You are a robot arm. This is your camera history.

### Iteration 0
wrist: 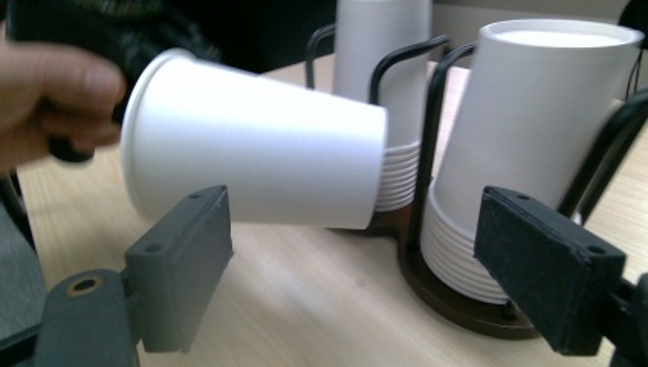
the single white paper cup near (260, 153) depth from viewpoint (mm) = 129
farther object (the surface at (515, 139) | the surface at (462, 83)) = surface at (462, 83)

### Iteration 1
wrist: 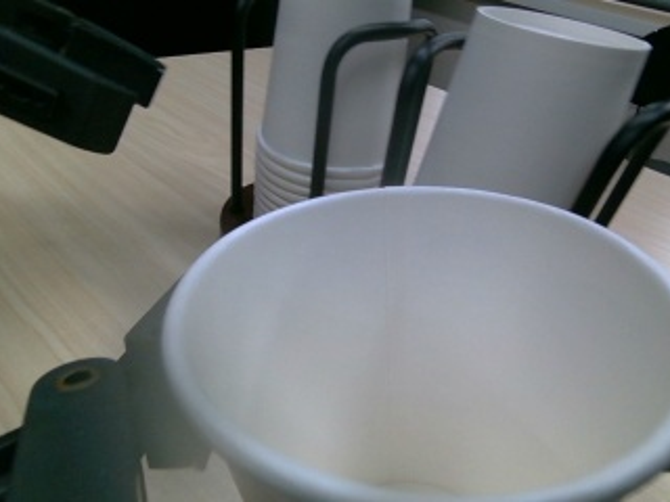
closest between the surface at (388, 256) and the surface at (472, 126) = surface at (388, 256)

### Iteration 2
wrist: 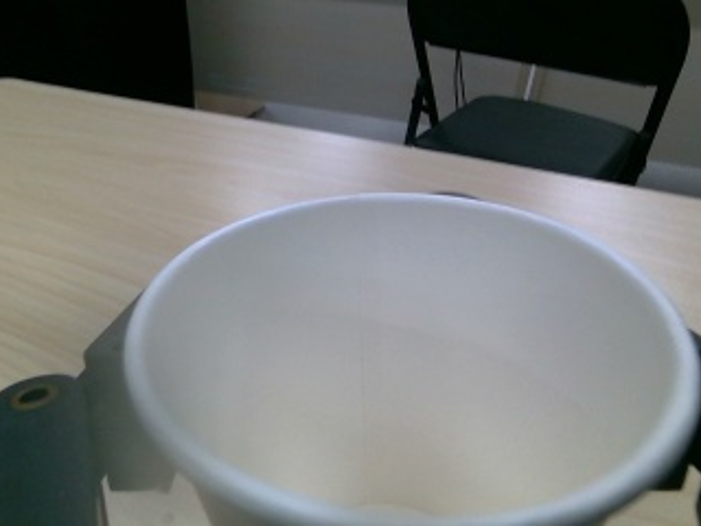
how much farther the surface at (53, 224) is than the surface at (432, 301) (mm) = 196
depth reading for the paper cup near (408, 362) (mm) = 100
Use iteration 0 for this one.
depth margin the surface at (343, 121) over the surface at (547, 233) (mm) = 65
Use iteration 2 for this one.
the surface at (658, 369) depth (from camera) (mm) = 66
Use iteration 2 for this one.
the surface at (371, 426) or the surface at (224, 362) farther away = surface at (371, 426)
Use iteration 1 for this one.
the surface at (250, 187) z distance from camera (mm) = 286
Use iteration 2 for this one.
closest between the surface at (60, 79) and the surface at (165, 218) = surface at (165, 218)
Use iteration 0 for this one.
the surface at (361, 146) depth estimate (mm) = 133
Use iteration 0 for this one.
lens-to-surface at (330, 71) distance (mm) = 567
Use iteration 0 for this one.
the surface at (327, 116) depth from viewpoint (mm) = 135
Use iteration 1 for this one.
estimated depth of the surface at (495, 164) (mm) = 143
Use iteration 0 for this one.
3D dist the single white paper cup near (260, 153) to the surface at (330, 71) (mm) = 475
